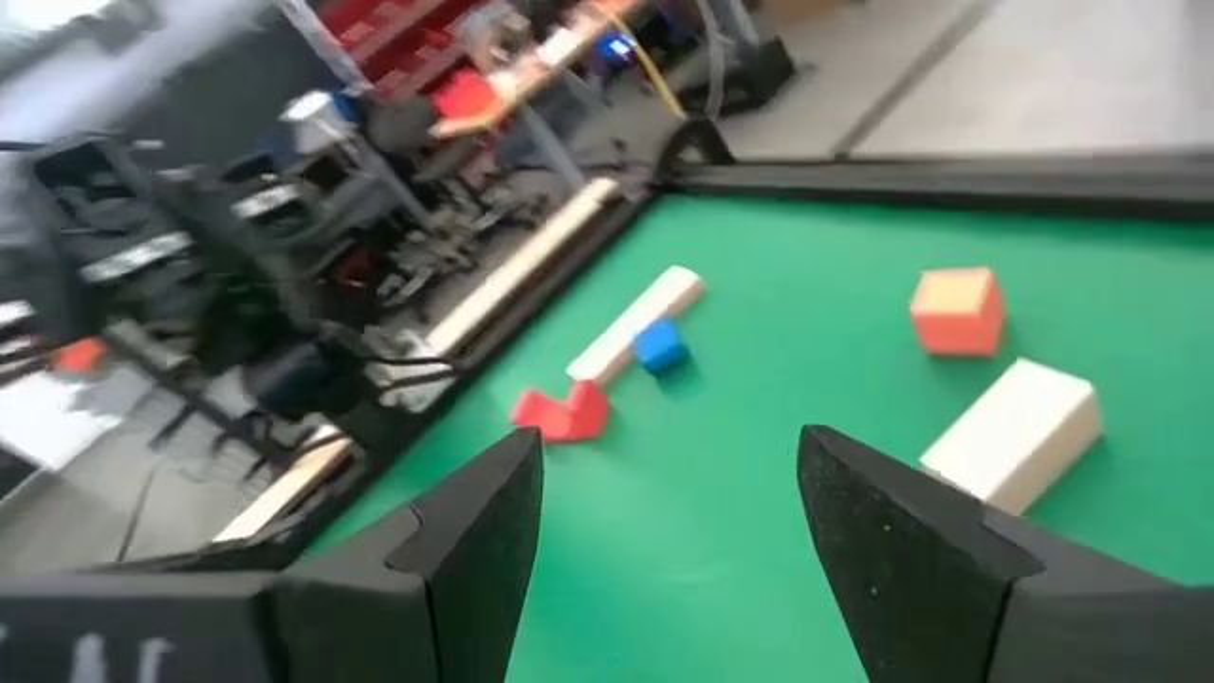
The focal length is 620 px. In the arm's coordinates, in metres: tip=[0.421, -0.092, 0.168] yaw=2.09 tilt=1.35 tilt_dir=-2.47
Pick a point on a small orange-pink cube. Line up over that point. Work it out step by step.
Small orange-pink cube: at (958, 300)
Where the gripper would land: below the picture
Error right in the picture: about 0.084 m
Error up in the picture: about 0.165 m
Picture right, in the arm's axes = (cos(yaw), sin(yaw)) = (cos(2.09), sin(2.09)) = (-0.496, 0.868)
Picture up, in the arm's axes = (-sin(yaw), cos(yaw)) = (-0.868, -0.496)
Move = error right * picture right + error up * picture up = 0.084 * (-0.496, 0.868) + 0.165 * (-0.868, -0.496) = (-0.185, -0.009) m
New position = tip + move = (0.421, -0.092) + (-0.185, -0.009) = (0.236, -0.101) m
Length of the move = sqrt((-0.185)^2 + (-0.009)^2) = 0.185 m
Lined up before the move (within 0.02 m)? 0.185 >= 0.02, so no
